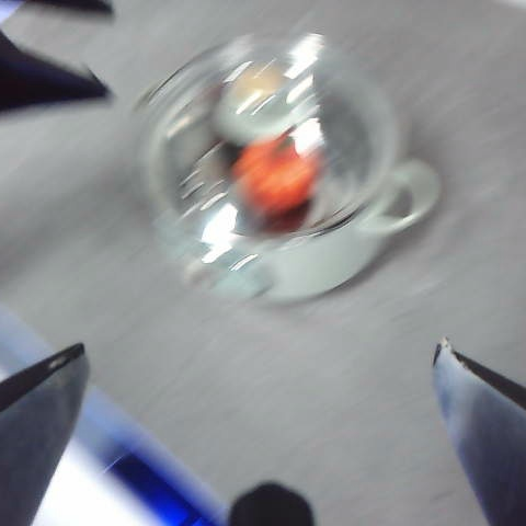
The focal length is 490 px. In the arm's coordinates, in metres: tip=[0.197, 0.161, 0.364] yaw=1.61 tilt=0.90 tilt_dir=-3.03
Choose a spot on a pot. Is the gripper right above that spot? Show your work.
Pot: pixel (326, 269)
Going straight down, the gripper lands at: (293, 489)
Offset right in the image: about 0.036 m
Offset up in the image: about 0.175 m
Image right, in the arm's axes = (cos(yaw), sin(yaw)) = (cos(1.61), sin(1.61)) = (-0.039, 0.999)
Image up, in the arm's axes = (-sin(yaw), cos(yaw)) = (-0.999, -0.039)
Move = offset right * image right + offset up * image up = 0.036 * (-0.039, 0.999) + 0.175 * (-0.999, -0.039) = (-0.176, 0.029) m
New position = tip + move = (0.197, 0.161) + (-0.176, 0.029) = (0.021, 0.190) m
Length of the move = sqrt((-0.176)^2 + 0.029^2) = 0.178 m
Lined up (within 0.02 m)? 0.178 >= 0.02, so no
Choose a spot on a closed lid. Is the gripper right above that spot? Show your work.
Closed lid: pixel (190, 144)
Going straight down, the gripper lands at: (293, 489)
Offset right in the image: about -0.102 m
Offset up in the image: about 0.332 m
Image right, in the arm's axes = (cos(yaw), sin(yaw)) = (cos(1.61), sin(1.61)) = (-0.039, 0.999)
Image up, in the arm's axes = (-sin(yaw), cos(yaw)) = (-0.999, -0.039)
Move = offset right * image right + offset up * image up = -0.102 * (-0.039, 0.999) + 0.332 * (-0.999, -0.039) = (-0.328, -0.115) m
New position = tip + move = (0.197, 0.161) + (-0.328, -0.115) = (-0.131, 0.046) m
Length of the move = sqrt((-0.328)^2 + (-0.115)^2) = 0.348 m
Lined up (within 0.02 m)? 0.348 >= 0.02, so no
